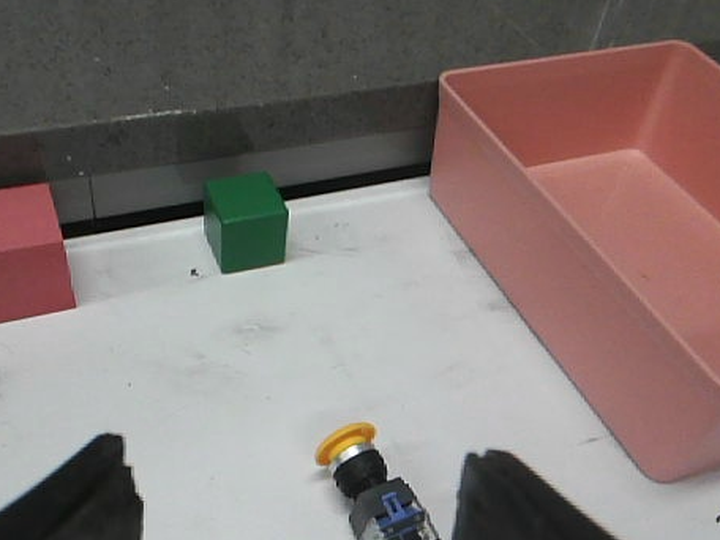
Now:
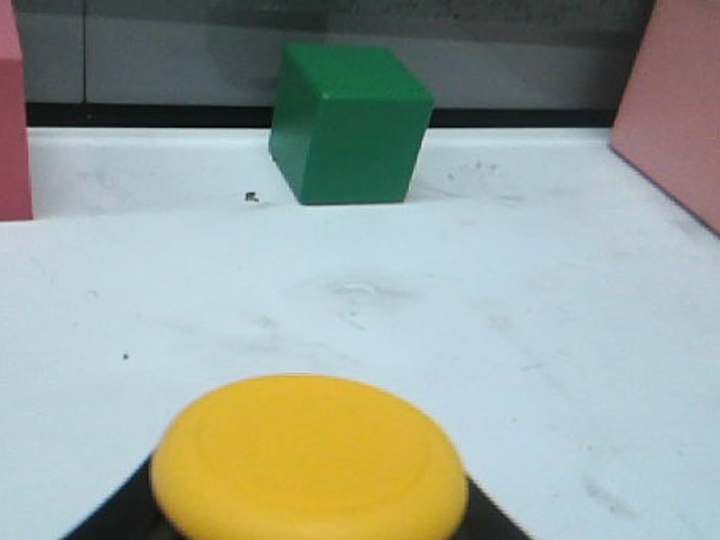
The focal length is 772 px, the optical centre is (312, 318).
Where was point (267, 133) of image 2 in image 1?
[203, 221]
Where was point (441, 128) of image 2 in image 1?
[317, 195]
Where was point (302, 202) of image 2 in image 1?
[223, 272]
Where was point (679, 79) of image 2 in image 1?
[451, 165]
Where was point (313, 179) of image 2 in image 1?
[226, 260]
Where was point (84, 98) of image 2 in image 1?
[94, 216]
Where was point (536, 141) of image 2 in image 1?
[380, 196]
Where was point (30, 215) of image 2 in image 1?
[75, 305]
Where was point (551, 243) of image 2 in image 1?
[370, 280]
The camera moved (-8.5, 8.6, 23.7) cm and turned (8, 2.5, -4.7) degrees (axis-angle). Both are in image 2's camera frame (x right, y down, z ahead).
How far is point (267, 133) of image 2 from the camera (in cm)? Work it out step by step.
In image 1: (203, 221)
Lens distortion: small
Without the rotation = (203, 221) rotated by (-8, -2.5, 4.7) degrees = (173, 319)
Disparity in y = 319 - 133 = 186 px
Pixels from centre = 319 - 318 = 1 px
Depth = (focal length · move down - pixels from centre · move ahead) / disparity = (772 · 8.6 - 1 · 23.7) / 186 = (6639.2 - 23.7) / 186 = 6615.5 / 186 = 35.6 cm
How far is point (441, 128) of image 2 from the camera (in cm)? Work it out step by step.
In image 1: (317, 195)
Lens distortion: small
Without the rotation = (317, 195) rotated by (-8, -2.5, 4.7) degrees = (289, 303)
Disparity in y = 303 - 128 = 175 px
Pixels from centre = 303 - 318 = -15 px
Depth = (focal length · move down - pixels from centre · move ahead) / disparity = (772 · 8.6 - (-15) · 23.7) / 175 = (6639.2 - (-355.5)) / 175 = 6994.7 / 175 = 40.0 cm
